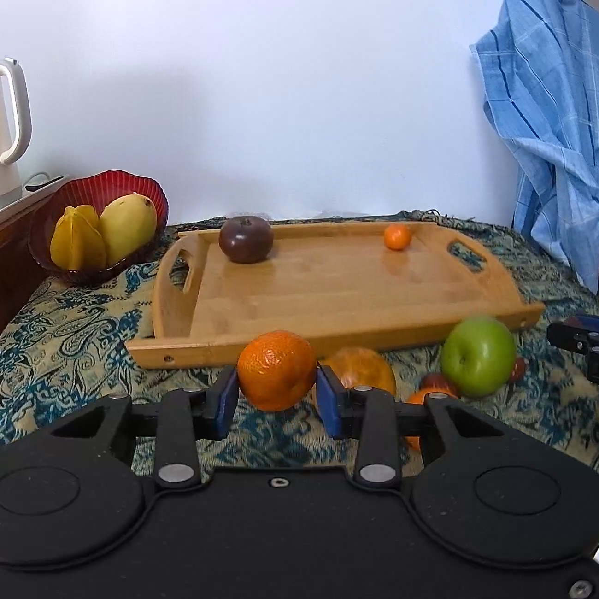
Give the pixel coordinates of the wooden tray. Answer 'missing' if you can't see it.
(327, 295)

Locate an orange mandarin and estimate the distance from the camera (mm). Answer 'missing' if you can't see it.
(276, 369), 136 mm

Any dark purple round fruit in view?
yes

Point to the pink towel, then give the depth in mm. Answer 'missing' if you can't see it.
missing

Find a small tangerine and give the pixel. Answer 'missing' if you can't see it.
(397, 236)

